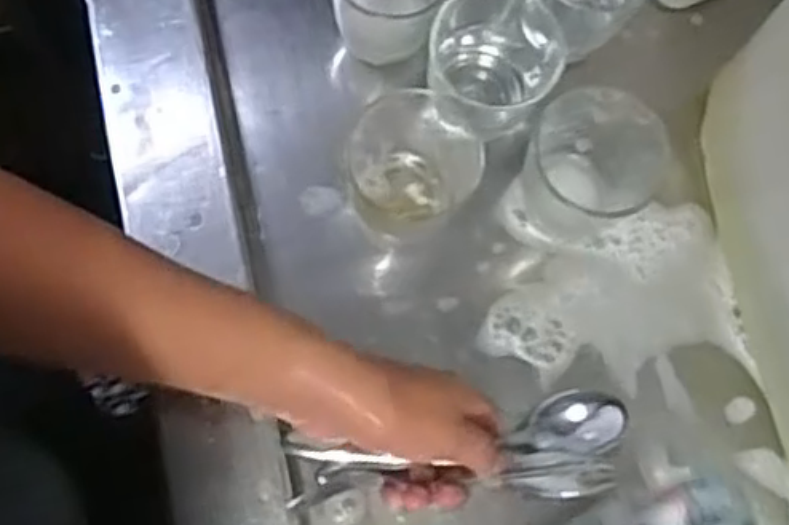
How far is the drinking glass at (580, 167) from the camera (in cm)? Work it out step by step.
Edge pixels: (511, 185), (676, 185)
Physical span ≈ 10.1 cm
Span in the image = 676 - 511 = 165 px
Focal length ≈ 980 px
Distance from the camera = focal length * physical span / span in the image = 980 * 10.1 / 165 = 60.0 cm
